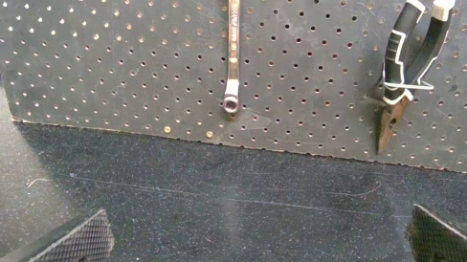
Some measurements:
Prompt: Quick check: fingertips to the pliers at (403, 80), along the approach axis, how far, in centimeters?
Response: About 20.7 cm, forward only.

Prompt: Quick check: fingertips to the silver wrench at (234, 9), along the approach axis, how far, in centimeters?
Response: About 24.8 cm, forward only.

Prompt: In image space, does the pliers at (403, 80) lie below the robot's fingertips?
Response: No.

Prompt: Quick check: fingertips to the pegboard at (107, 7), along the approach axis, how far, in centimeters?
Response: About 26.4 cm, forward only.

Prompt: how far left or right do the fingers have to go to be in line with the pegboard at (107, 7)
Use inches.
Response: 6.8 in to the left, approximately.

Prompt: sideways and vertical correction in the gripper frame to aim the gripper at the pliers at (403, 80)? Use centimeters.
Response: Go 12.6 cm to the right and 2.8 cm down.

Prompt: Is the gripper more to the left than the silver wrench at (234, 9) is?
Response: No.

